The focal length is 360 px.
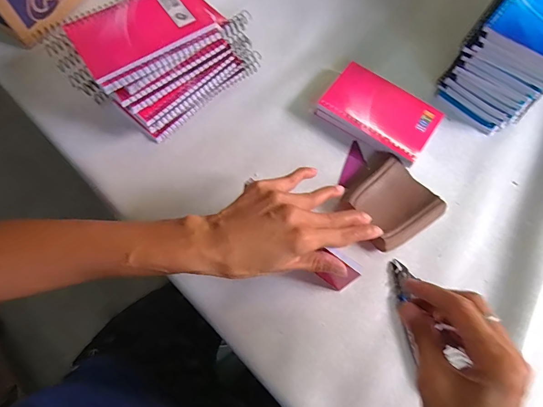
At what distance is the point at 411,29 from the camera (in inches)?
20.48

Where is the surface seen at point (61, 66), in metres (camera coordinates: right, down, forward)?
(-0.235, -0.153, 0.405)

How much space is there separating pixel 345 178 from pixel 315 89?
13.0 centimetres

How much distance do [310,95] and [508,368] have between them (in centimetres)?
36.3

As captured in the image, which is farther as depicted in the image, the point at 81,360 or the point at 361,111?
the point at 81,360

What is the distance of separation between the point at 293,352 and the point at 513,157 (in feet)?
1.179

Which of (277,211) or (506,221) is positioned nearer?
(277,211)

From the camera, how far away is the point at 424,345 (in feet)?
0.834

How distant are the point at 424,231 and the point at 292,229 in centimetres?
19.9

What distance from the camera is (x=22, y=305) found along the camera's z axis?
1168 millimetres

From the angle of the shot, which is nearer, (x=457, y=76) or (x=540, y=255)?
(x=540, y=255)

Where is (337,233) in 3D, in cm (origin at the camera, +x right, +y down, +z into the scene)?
(5.8, 2.6, 31.5)

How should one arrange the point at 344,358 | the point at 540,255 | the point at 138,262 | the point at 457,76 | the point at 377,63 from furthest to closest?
the point at 377,63, the point at 457,76, the point at 540,255, the point at 344,358, the point at 138,262

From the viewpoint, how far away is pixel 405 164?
43.2 centimetres

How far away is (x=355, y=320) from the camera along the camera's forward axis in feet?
1.228

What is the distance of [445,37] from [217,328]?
0.498 meters

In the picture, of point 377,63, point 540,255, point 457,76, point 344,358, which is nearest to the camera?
point 344,358

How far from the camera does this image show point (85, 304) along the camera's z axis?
1.269m

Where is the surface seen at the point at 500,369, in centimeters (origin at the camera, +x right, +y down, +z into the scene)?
(13.7, 9.9, 21.6)

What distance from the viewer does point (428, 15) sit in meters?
0.528

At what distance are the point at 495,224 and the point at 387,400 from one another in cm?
23.2

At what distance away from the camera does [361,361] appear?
1.175 feet

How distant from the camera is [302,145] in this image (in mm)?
451
